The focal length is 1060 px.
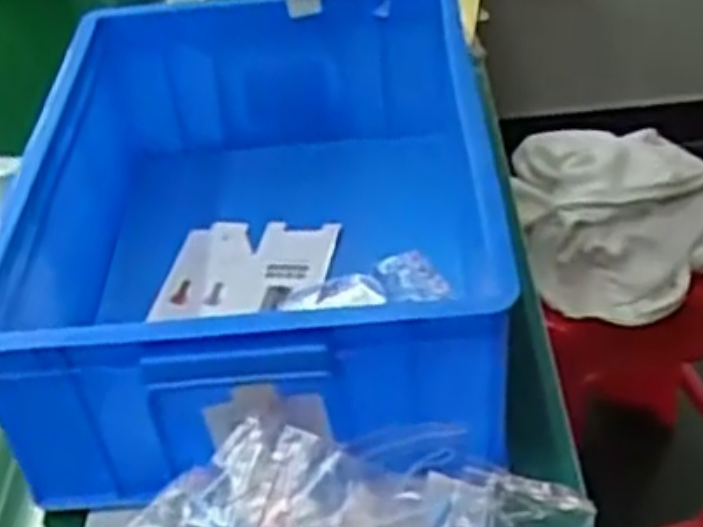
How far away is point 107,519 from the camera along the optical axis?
73.5cm

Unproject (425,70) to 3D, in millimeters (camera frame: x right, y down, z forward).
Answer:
(72, -189, 1036)

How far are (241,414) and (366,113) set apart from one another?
1.490 feet

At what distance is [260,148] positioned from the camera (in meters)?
1.086

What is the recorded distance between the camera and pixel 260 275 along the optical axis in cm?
91.6

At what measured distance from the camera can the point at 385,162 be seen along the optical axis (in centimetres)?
111.5

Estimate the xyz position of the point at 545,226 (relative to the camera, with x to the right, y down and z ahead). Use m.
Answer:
(0.204, -0.038, 1.114)

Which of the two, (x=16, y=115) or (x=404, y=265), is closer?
(x=404, y=265)

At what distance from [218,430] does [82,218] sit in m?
0.261

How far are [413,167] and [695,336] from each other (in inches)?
14.69

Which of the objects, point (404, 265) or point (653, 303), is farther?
point (653, 303)

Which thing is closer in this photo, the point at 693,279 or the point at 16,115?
the point at 693,279

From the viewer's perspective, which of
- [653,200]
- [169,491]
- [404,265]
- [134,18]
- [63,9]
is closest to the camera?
[169,491]

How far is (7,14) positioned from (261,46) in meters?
0.667

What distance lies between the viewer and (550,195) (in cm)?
115.9

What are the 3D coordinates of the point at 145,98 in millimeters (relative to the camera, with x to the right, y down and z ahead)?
(-197, -158, 1018)

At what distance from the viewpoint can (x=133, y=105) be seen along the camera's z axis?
1019 mm

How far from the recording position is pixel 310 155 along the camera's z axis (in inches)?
43.39

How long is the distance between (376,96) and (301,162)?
11.1 centimetres

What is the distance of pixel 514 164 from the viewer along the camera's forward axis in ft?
3.999

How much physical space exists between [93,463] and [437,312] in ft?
0.849

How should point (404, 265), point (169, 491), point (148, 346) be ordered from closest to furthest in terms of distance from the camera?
point (148, 346)
point (169, 491)
point (404, 265)

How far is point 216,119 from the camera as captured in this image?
1048mm
